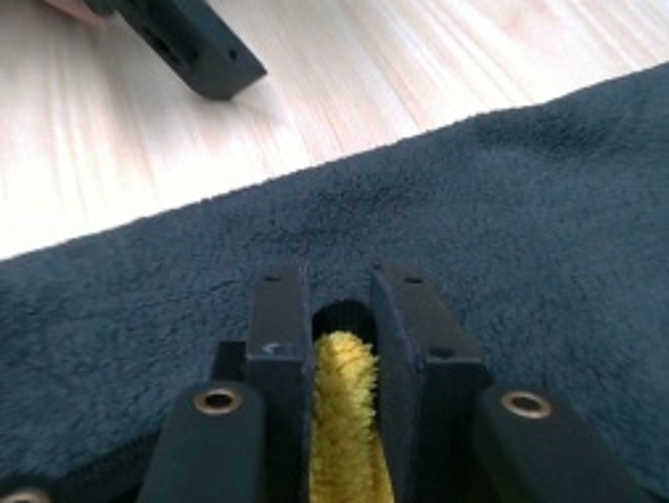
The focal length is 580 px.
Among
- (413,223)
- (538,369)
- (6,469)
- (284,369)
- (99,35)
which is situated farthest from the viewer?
(99,35)

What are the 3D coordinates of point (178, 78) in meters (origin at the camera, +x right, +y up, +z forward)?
(-0.053, 0.059, 0.193)

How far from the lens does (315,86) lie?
19.3 centimetres

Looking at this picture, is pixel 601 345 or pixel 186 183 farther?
pixel 186 183

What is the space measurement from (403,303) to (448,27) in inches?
5.93

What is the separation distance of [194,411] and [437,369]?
3.1 centimetres

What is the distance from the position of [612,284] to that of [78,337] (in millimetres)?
128

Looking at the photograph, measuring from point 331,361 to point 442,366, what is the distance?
32 millimetres

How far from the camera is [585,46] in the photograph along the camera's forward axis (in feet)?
0.672

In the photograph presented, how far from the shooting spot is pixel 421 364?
0.074m

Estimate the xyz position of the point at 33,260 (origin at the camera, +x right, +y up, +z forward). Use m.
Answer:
(-0.074, -0.002, 0.135)

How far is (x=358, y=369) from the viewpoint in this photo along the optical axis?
0.328 feet

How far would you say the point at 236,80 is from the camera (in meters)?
0.172

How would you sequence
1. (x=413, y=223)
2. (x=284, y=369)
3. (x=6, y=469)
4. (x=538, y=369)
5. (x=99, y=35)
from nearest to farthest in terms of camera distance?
(x=284, y=369) → (x=6, y=469) → (x=538, y=369) → (x=413, y=223) → (x=99, y=35)

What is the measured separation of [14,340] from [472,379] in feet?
0.340

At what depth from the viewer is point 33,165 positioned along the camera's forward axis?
0.172 meters

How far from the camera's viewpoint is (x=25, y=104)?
18.5 centimetres

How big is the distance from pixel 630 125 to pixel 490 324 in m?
0.075

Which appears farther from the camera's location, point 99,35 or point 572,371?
point 99,35

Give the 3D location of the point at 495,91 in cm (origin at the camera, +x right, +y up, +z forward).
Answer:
(5.2, 5.2, 19.3)

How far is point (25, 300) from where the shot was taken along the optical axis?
12.9 cm

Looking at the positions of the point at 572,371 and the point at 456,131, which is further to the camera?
the point at 456,131

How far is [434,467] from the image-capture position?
77 mm
